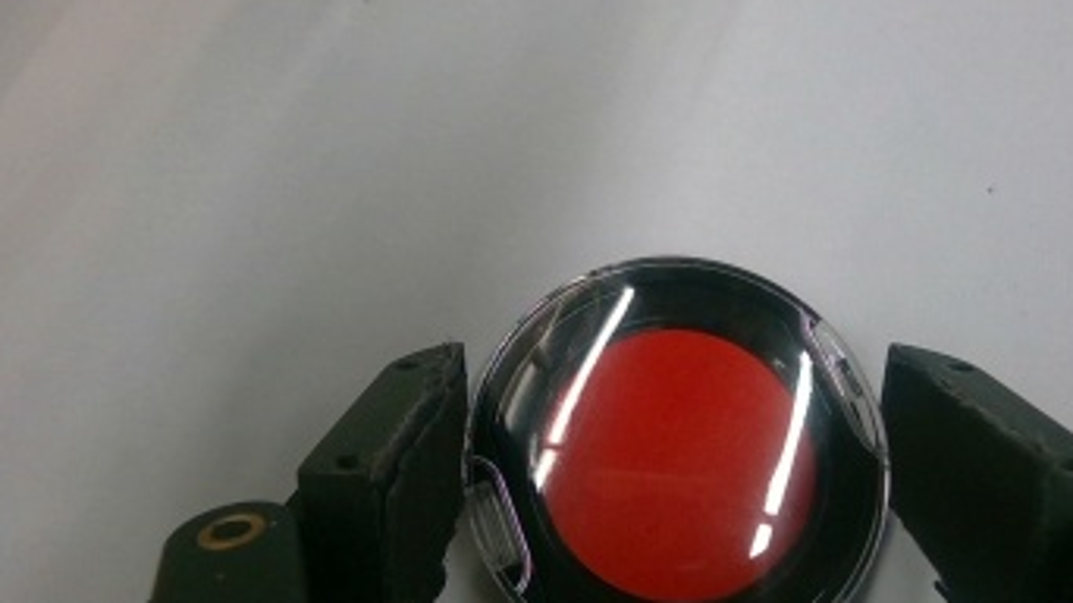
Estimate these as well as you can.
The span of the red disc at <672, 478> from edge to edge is 34mm.
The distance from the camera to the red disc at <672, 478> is 87mm.
